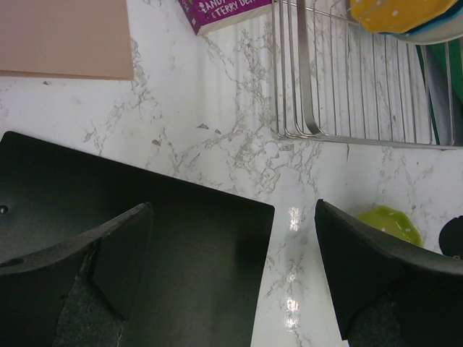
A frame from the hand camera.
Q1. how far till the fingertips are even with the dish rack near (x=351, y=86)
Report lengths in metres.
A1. 0.331

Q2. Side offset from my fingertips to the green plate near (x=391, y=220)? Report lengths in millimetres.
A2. 239 to the right

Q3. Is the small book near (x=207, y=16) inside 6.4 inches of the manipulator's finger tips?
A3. no

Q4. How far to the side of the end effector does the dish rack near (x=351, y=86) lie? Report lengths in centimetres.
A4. 19.5 to the right

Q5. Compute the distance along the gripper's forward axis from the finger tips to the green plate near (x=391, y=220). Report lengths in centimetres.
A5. 13.7

